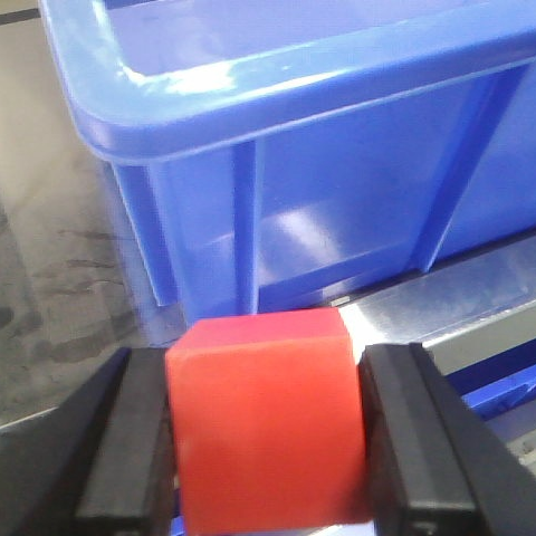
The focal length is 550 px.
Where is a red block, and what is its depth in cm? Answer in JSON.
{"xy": [267, 419], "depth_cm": 9.9}
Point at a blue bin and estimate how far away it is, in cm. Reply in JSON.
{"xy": [312, 150], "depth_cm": 19.4}
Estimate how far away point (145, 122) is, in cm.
14.3
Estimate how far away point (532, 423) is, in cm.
75.4
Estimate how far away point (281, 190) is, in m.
0.205
